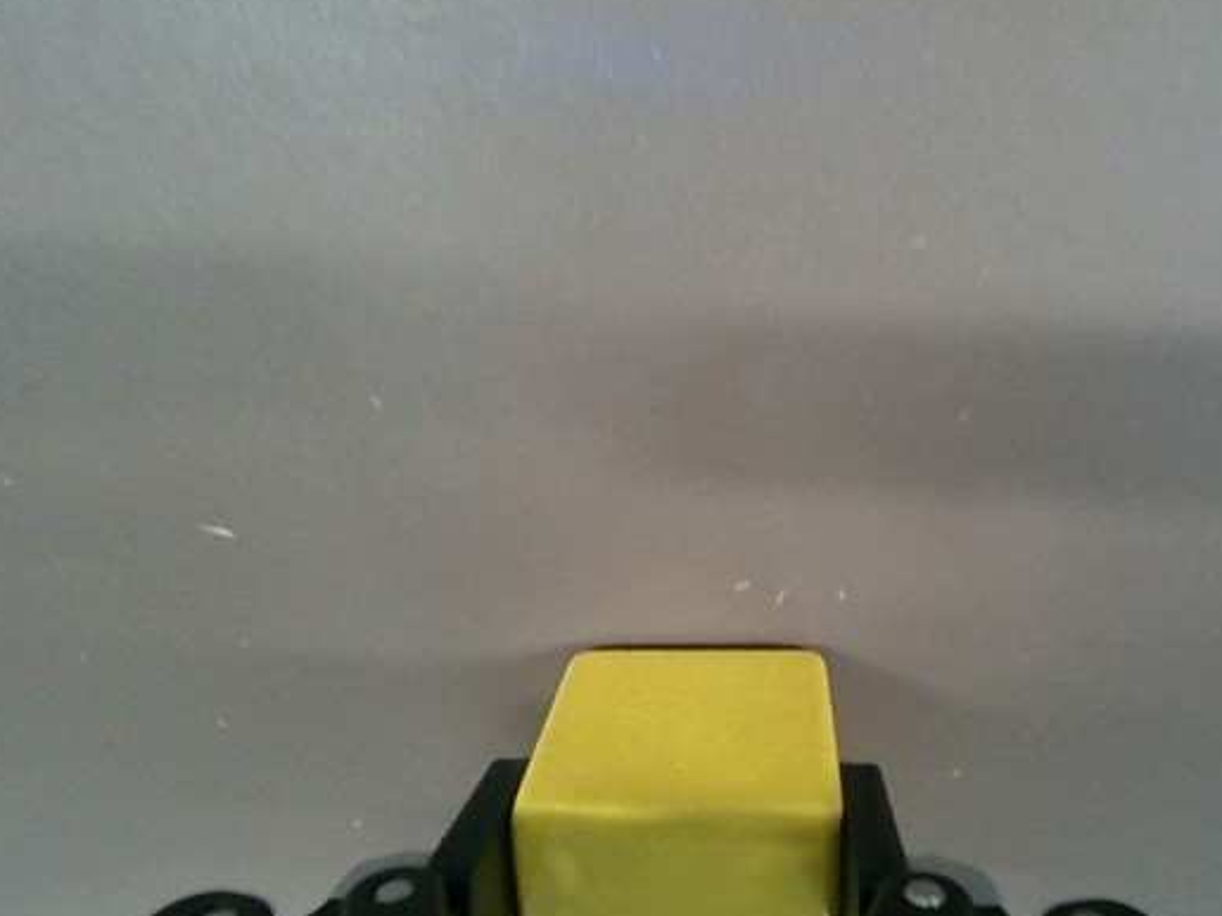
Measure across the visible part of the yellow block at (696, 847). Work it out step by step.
Physical size: about 4.7 cm
Edges: (513, 847), (838, 847)
Size in pixels = 838 - 513 = 325 px
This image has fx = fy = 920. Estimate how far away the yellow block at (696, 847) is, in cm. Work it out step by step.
Depth = focal length * physical size / size in pixels = 920 * 4.7 / 325 = 13.3 cm
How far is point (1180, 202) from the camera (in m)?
0.156
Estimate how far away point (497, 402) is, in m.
0.167
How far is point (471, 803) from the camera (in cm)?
14.0
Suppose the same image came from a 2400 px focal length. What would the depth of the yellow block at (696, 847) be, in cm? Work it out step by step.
Depth = focal length * physical size / size in pixels = 2400 * 4.7 / 325 = 34.7 cm
